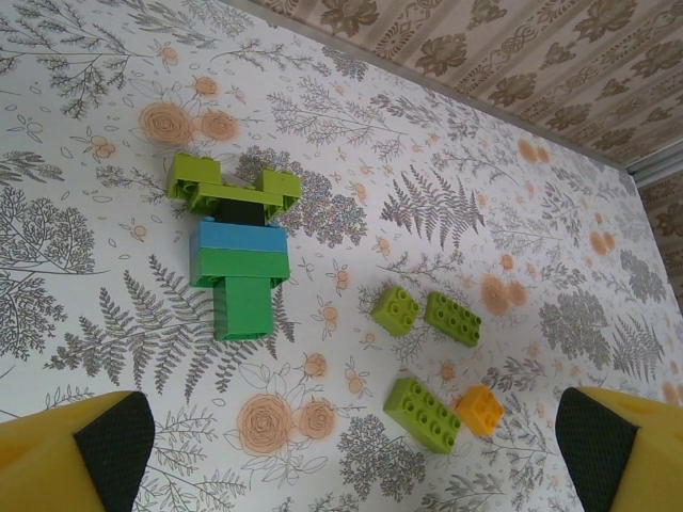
> I need to know which is nearer the camera, the darker lime brick at (451, 318) or the toy block structure at (238, 249).
[A] the darker lime brick [B] the toy block structure
[B]
> depth of the orange brick at (478, 410)
[A] 18.5cm [B] 36.8cm [C] 73.2cm [D] 9.3cm
[B]
> Hey, how wide's the long lime brick at (422, 414)?
[A] 1.7cm [B] 3.5cm [C] 0.9cm
[B]
> Compared to 2cm, is the small lime brick at (396, 309) wider?
[A] No [B] Yes
[B]
> Give the true size of the long lime brick at (422, 414) along its longest axis.
[A] 12.1cm [B] 6.8cm
[B]
> What's the range from the camera to the small lime brick at (396, 309)?
[A] 35.7cm [B] 59.1cm [C] 97.6cm
[A]
